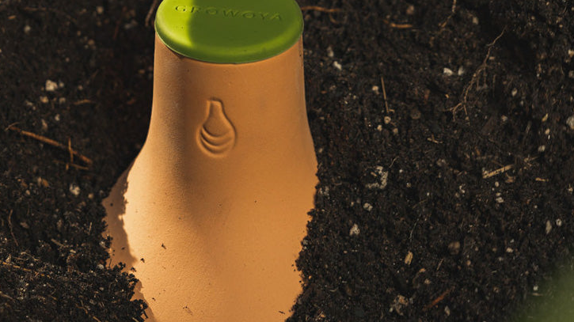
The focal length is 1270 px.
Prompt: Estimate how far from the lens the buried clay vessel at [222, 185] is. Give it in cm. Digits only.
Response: 55

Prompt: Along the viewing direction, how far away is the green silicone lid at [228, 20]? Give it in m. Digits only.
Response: 0.54

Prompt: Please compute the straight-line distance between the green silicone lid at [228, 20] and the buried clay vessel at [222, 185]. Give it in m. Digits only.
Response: 0.07

